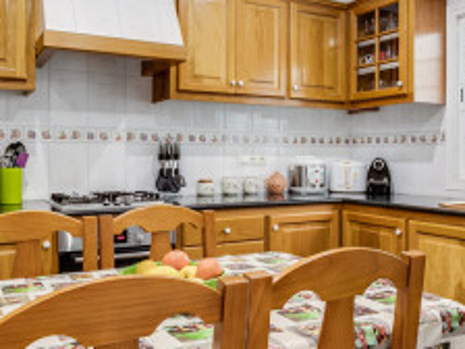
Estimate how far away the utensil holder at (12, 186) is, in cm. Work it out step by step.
Endpoints: (11, 167), (11, 206)
Physical span ≈ 20.0 cm
Span in pixels = 206 - 167 = 39 px
Focal length ≈ 540 px
Distance = focal length * physical span / span in pixels = 540 * 20.0 / 39 = 276.9 cm
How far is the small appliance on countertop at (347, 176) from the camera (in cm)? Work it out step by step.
Endpoints: (328, 176), (366, 176)
Physical span ≈ 26.1 cm
Span in pixels = 366 - 328 = 38 px
Distance = focal length * physical span / span in pixels = 540 * 26.1 / 38 = 370.9 cm
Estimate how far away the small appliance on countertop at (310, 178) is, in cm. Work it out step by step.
Endpoints: (287, 176), (327, 176)
Physical span ≈ 26.8 cm
Span in pixels = 327 - 287 = 40 px
Distance = focal length * physical span / span in pixels = 540 * 26.8 / 40 = 361.8 cm
